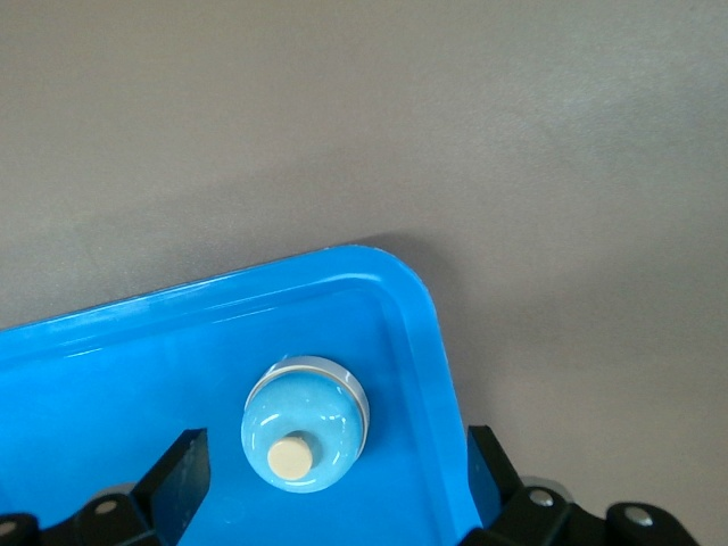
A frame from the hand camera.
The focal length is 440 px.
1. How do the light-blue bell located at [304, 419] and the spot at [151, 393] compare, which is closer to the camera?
the light-blue bell located at [304, 419]
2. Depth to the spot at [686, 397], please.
21.4 centimeters
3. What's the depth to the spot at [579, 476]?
22.6 centimeters
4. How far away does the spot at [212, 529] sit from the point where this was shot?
25.0 centimeters
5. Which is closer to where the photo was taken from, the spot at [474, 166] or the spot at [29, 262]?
the spot at [474, 166]
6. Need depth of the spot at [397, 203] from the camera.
21.3 centimeters
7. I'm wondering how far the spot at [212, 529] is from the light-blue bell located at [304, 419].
11.5 centimeters
